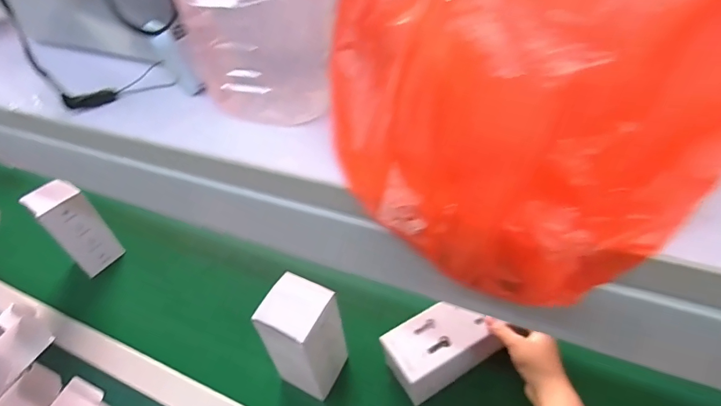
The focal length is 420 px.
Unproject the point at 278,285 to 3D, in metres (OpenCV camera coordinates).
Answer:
(-0.101, 0.100, 0.502)

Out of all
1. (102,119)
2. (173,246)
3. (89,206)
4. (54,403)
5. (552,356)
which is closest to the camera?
(102,119)

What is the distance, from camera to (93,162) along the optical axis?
649 millimetres

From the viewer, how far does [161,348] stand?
28.83 inches

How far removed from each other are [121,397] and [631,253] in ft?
2.18

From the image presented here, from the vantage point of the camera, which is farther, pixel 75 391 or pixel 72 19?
pixel 75 391

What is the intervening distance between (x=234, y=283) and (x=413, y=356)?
0.37m

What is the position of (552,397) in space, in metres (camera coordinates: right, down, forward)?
(0.185, 0.189, 0.426)

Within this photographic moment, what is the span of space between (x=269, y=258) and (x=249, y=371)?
196mm

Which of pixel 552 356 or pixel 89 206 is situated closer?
pixel 552 356

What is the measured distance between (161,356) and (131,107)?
63.1 centimetres

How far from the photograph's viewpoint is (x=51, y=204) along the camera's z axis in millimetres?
641

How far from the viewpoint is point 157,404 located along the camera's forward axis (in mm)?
571

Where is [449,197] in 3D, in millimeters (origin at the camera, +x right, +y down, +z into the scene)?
(29, -2, 139)

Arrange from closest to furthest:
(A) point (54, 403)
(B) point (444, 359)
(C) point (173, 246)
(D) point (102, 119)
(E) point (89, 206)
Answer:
(D) point (102, 119) → (B) point (444, 359) → (A) point (54, 403) → (E) point (89, 206) → (C) point (173, 246)

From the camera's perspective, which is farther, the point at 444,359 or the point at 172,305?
the point at 172,305

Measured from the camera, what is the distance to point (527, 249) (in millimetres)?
136

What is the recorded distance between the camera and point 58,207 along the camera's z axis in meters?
0.65

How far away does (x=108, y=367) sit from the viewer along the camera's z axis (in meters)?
0.61

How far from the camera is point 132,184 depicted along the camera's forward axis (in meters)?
0.70

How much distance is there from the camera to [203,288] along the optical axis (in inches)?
29.46

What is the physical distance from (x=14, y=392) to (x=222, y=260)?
336 millimetres

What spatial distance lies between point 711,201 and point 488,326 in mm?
403
